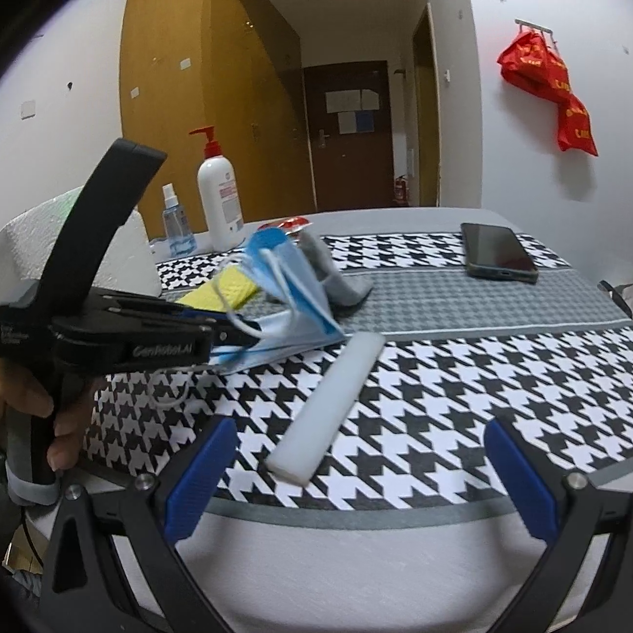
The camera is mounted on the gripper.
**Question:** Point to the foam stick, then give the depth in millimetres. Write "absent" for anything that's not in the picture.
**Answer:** x=327, y=406, 148 mm

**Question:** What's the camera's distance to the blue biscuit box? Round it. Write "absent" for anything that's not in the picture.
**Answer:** absent

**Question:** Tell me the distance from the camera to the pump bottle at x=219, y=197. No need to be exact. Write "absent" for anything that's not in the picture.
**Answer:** around 364 mm

